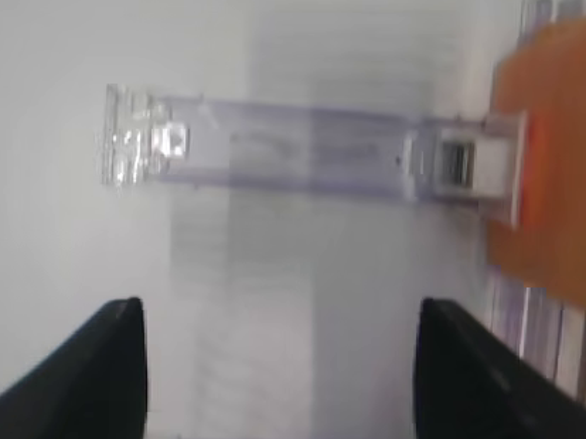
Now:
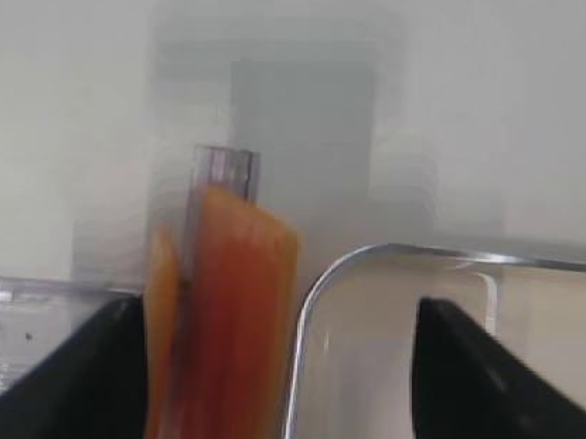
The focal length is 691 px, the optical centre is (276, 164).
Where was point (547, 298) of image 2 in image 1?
out of view
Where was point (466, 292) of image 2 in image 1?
out of view
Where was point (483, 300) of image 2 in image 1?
out of view
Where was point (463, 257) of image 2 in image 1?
out of view
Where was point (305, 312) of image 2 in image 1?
out of view
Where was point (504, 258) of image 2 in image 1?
out of view
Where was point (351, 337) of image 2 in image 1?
out of view
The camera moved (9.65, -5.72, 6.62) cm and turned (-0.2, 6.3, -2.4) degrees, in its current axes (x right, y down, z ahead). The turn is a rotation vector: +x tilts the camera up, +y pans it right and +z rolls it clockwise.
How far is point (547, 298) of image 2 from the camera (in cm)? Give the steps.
Match in image 1: out of view, so can't triangulate
Depth ≈ 25.8 cm
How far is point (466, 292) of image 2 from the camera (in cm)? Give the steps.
Match in image 1: out of view, so can't triangulate
Depth ≈ 25.3 cm
